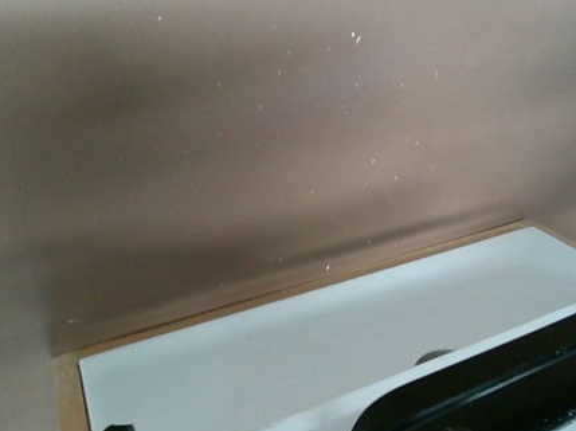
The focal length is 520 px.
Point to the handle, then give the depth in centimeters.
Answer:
[508,391], 20.6 centimeters

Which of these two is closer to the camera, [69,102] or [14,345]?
[69,102]

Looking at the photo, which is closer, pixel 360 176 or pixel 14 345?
pixel 14 345

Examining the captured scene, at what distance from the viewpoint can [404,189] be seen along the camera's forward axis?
0.333 metres

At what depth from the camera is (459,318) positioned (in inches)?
11.18

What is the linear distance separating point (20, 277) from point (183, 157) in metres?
0.093

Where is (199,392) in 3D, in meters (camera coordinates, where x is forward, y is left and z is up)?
(0.243, 0.041, -0.083)

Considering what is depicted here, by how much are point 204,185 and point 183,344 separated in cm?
8.3

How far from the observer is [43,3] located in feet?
0.691

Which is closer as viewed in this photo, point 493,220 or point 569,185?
point 493,220

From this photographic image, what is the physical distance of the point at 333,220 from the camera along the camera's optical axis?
0.317m

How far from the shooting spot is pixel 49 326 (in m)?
0.263

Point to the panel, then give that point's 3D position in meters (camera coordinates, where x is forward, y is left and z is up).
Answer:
(266, 357), at (0.261, 0.011, -0.072)

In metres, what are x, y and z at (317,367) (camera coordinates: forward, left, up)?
(0.254, -0.015, -0.075)

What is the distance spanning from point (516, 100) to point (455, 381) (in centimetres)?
22.2

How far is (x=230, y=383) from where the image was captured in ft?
0.810

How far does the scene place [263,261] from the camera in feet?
1.006

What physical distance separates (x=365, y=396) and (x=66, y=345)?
0.156 metres

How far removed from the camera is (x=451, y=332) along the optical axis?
27.5 centimetres
